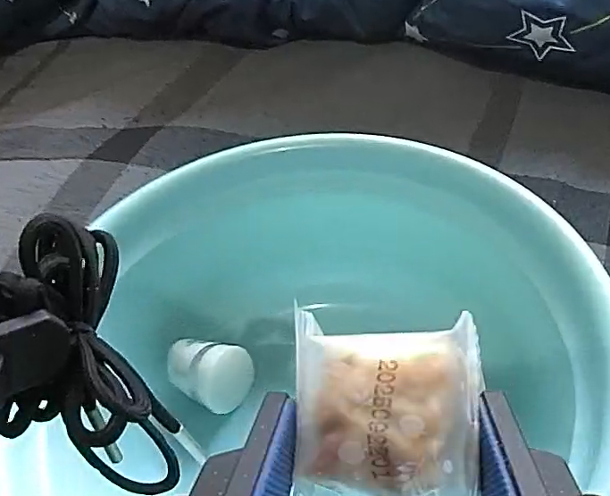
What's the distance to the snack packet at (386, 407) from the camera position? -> 10.5 cm
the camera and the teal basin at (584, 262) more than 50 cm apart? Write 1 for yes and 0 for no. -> 0
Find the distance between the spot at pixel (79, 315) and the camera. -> 14.4 cm
